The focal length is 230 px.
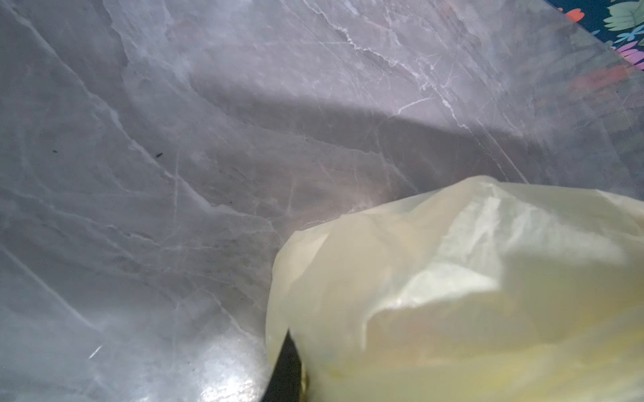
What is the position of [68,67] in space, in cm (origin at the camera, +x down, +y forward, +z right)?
(-6.6, 11.4, -12.2)

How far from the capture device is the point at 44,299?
107 mm

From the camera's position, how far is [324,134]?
0.163m

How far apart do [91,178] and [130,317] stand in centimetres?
7.1

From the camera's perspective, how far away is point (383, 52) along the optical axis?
0.613ft

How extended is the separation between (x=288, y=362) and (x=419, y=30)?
0.847 ft

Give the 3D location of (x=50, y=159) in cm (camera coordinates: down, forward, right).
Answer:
(-2.0, 11.0, -12.7)

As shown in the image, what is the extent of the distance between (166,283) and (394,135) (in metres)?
0.187

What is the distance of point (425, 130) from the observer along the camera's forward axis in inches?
7.82

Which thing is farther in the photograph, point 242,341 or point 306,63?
point 306,63

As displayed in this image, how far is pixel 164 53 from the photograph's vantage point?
13.0cm

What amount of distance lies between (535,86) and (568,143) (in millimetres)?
87

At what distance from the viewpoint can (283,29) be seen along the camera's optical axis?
0.513ft

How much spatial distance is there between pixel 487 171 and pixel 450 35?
0.130 meters

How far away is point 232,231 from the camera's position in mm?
138

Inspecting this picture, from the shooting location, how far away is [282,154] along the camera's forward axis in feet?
0.496

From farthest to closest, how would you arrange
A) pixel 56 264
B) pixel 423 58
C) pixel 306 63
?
pixel 423 58 → pixel 306 63 → pixel 56 264

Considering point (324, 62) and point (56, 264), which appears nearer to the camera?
point (56, 264)

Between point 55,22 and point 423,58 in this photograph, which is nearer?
point 55,22

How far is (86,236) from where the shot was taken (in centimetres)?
11.3

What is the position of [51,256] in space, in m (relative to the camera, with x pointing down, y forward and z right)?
(0.024, 0.108, -0.124)

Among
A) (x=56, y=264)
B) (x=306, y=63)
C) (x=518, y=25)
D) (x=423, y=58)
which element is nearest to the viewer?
(x=56, y=264)

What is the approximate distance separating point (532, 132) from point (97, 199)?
15.70 inches
